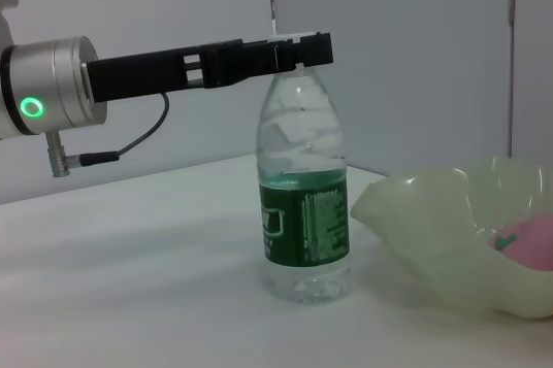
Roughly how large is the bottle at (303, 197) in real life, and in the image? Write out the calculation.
Real size ≈ 15.8 cm
Edges: (296, 66), (309, 302)
Size in the image = √((309 - 296)² + (302 - 66)²) = 236 px
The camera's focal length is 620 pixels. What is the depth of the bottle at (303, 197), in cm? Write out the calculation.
Distance = focal length · real size / size in the image = 620 · 15.8 / 236 = 41.5 cm
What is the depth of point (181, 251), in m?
0.548
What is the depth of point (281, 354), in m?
0.369
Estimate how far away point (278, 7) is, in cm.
87.4
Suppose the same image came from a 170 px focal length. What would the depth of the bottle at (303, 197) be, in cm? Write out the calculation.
Distance = focal length · real size / size in the image = 170 · 15.8 / 236 = 11.4 cm
